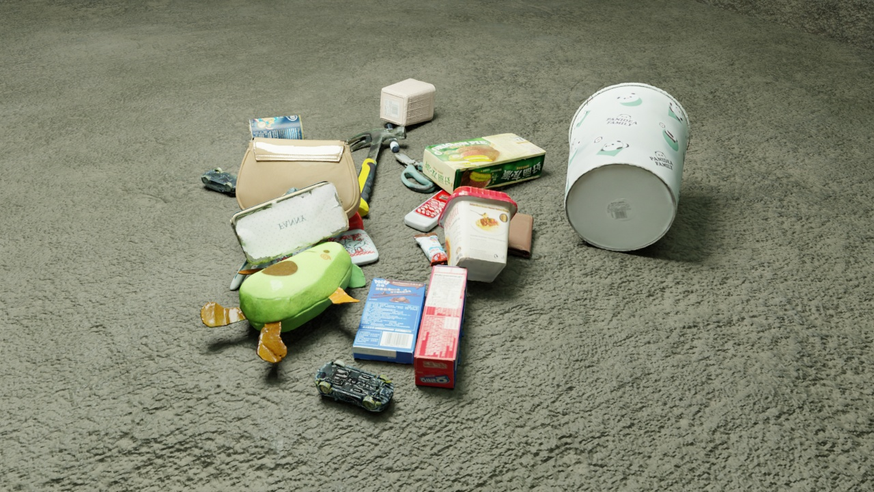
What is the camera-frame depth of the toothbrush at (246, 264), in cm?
99.5
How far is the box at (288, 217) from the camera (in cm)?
97.4
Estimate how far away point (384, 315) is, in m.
0.910
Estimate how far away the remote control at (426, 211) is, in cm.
118.8
